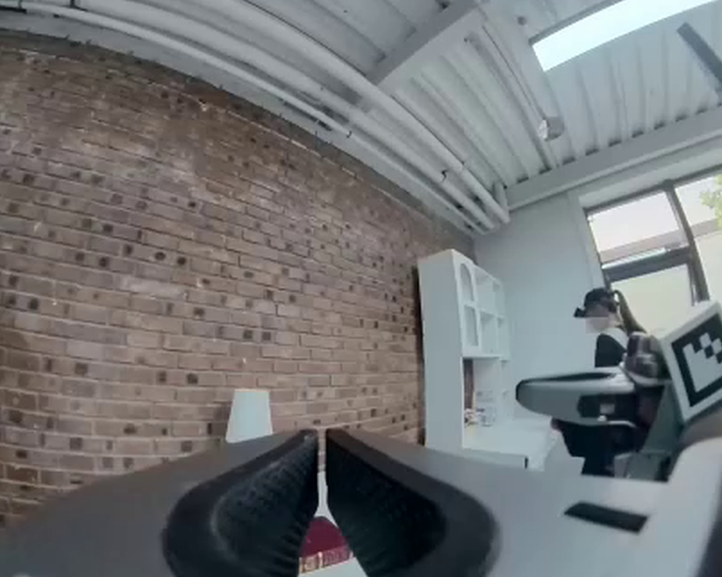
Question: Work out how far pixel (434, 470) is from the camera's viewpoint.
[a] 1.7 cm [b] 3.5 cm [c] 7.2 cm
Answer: c

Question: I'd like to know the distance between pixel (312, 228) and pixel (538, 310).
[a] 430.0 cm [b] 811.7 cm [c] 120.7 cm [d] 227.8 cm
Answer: d

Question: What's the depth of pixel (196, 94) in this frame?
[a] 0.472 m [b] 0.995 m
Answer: b

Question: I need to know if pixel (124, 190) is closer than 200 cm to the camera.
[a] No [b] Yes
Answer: b

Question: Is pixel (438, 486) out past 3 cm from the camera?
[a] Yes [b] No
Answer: a

